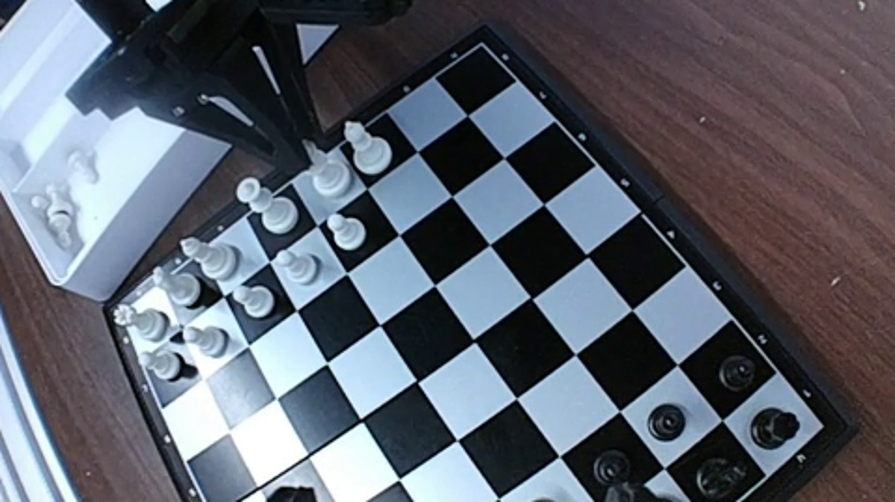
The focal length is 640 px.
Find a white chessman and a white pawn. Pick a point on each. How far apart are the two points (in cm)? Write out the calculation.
White chessman: at (277, 211), depth ≈ 31.8 cm
White pawn: at (372, 152), depth ≈ 31.9 cm
Difference in the image plane ≈ 5.8 cm
Depth difference = 31.9 - 31.8 = 0.1 cm
Distance = √(difference in the image plane² + depth difference²) = √(5.8² + 0.1²) = 5.8 cm
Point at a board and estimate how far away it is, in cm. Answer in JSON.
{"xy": [529, 299], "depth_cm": 27.7}
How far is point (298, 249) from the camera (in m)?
0.313
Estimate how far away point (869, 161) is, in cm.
27.9
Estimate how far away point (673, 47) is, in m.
0.330
